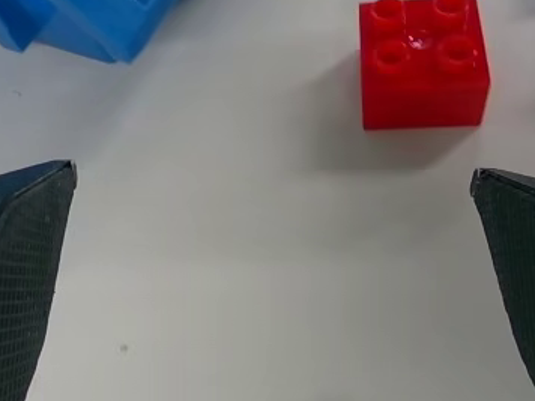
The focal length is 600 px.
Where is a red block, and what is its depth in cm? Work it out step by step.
Location: (424, 71)
Endpoints: (361, 63), (486, 58)
Span in the image = √((486 - 361)² + (63 - 58)²) = 125 px
Actual span ≈ 3.1 cm
Distance = focal length × actual span / span in the image = 600 × 3.1 / 125 = 14.9 cm
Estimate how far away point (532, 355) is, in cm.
8.3
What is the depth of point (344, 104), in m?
0.17
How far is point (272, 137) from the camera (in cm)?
17.4
